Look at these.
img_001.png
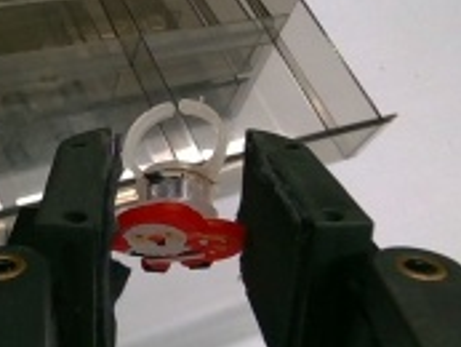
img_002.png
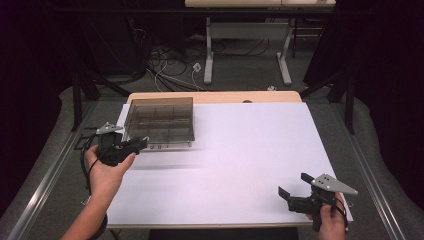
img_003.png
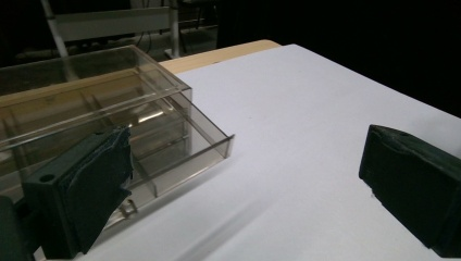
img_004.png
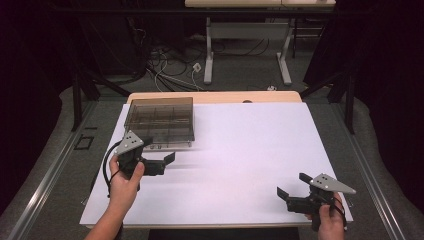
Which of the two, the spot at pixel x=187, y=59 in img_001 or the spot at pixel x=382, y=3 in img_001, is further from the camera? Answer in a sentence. Of the spot at pixel x=187, y=59 in img_001 and the spot at pixel x=382, y=3 in img_001, the one sitting further away is the spot at pixel x=382, y=3 in img_001.
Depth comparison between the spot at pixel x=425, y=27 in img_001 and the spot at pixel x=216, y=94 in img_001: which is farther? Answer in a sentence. Of the spot at pixel x=425, y=27 in img_001 and the spot at pixel x=216, y=94 in img_001, the more remote from the camera is the spot at pixel x=425, y=27 in img_001.
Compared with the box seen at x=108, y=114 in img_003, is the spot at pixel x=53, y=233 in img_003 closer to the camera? yep
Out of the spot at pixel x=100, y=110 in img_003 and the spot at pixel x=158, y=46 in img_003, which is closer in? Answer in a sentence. The spot at pixel x=100, y=110 in img_003 and the spot at pixel x=158, y=46 in img_003 differ in depth, and the closer of them is the spot at pixel x=100, y=110 in img_003.
